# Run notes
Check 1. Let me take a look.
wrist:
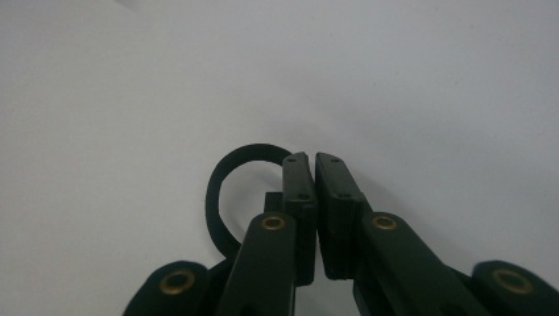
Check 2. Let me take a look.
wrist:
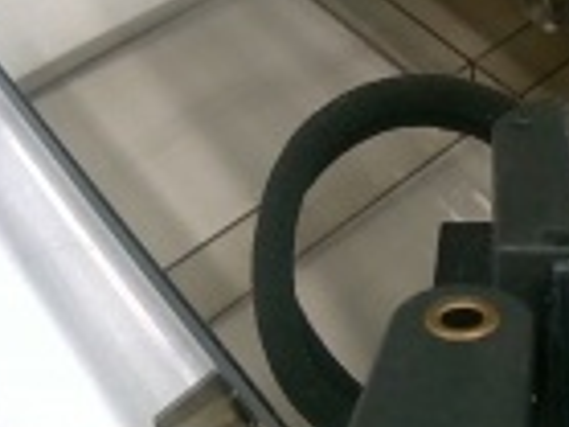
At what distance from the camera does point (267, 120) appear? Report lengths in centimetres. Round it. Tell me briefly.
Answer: 18 centimetres, roughly.
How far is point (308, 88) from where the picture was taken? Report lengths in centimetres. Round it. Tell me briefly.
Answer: Looks like 19 centimetres.
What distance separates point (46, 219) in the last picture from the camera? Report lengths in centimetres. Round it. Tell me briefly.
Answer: Its depth is about 18 centimetres.
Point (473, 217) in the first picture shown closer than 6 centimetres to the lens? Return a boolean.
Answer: false
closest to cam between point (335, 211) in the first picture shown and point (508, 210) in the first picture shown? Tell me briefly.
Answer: Point (335, 211) in the first picture shown is the nearer one.
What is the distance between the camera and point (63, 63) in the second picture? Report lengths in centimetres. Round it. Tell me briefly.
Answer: Its depth is about 20 centimetres.
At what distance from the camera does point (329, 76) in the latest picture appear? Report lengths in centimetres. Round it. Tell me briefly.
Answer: The camera is 19 centimetres from point (329, 76) in the latest picture.
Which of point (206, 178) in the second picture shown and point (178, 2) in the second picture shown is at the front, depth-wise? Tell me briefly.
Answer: That would be point (206, 178) in the second picture shown.
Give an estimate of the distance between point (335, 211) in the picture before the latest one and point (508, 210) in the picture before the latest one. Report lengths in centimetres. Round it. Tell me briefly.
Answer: About 9 centimetres.
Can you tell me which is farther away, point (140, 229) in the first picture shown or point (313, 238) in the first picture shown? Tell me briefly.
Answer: I'd go with point (140, 229) in the first picture shown.
